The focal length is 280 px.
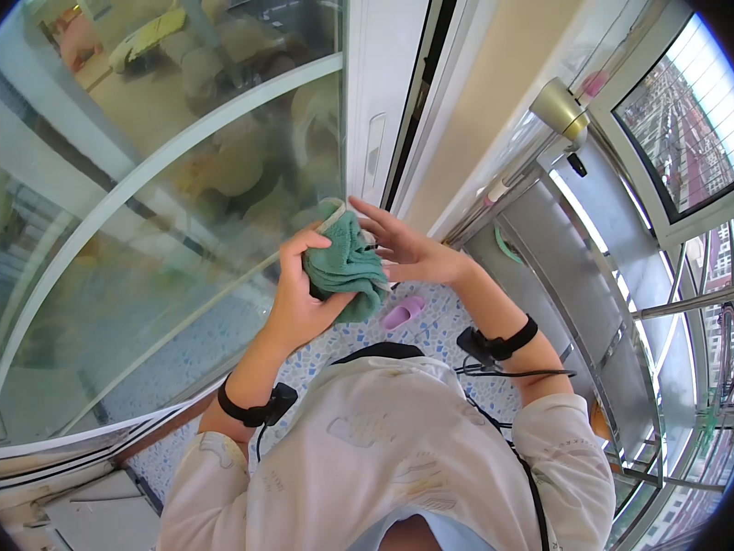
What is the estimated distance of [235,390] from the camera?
0.946 ft

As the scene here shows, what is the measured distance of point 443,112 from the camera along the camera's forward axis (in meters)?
0.37

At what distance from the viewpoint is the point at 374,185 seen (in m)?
0.45

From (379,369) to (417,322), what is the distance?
101.3cm

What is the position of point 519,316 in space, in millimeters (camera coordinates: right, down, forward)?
(200, 53, 328)

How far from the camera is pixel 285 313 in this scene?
0.26 meters

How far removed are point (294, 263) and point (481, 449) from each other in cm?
26.0

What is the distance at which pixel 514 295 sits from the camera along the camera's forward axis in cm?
116.4

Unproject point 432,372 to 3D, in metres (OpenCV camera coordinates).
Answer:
(0.120, 0.177, 0.486)

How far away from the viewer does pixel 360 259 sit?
27.1 centimetres

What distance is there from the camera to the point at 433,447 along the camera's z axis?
0.25 meters

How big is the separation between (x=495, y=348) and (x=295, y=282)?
276 millimetres

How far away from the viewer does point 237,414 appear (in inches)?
11.84

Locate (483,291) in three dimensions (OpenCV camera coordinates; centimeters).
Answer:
(14.7, 2.0, 33.4)

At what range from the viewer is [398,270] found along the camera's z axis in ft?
1.01
